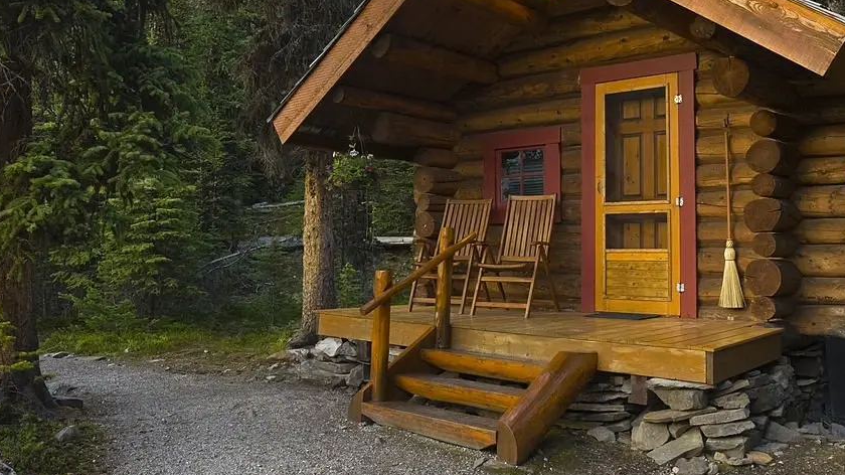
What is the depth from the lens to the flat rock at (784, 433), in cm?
521.5
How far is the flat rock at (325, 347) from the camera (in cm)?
817.2
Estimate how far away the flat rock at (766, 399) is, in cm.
544.9
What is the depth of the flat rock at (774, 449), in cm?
498.0
